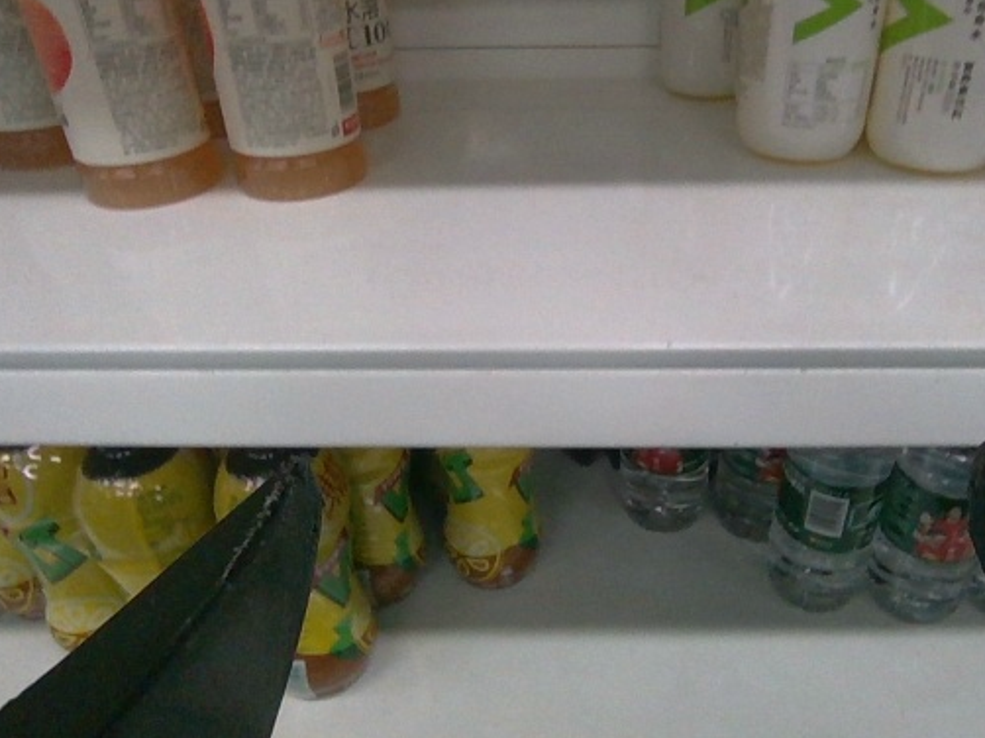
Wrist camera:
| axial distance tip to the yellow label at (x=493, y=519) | 0.295 meters |
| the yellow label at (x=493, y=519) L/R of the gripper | left |
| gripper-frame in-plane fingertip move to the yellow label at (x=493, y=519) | left: 0.055 meters; down: 0.292 meters |
